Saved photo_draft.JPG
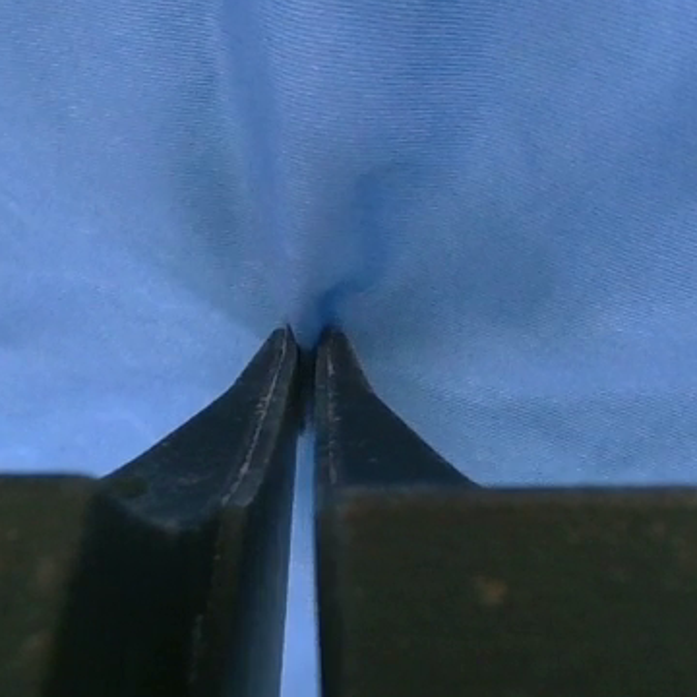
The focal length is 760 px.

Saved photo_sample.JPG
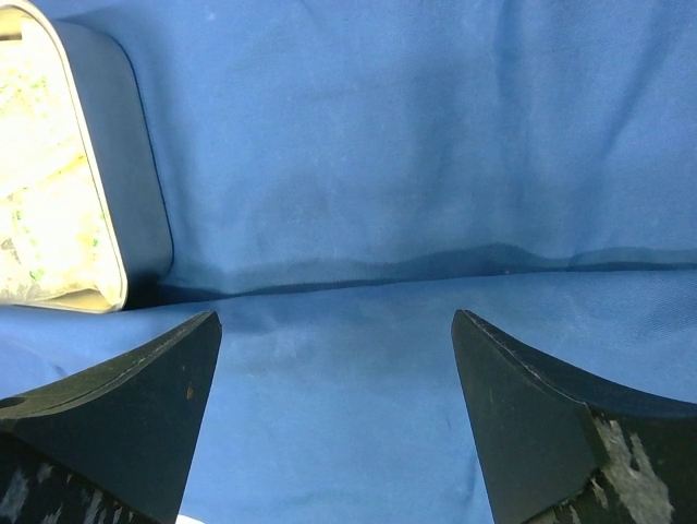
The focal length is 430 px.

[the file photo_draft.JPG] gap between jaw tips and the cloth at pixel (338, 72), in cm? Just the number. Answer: 5.4
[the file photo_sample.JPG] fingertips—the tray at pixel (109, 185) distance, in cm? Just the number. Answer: 14.0
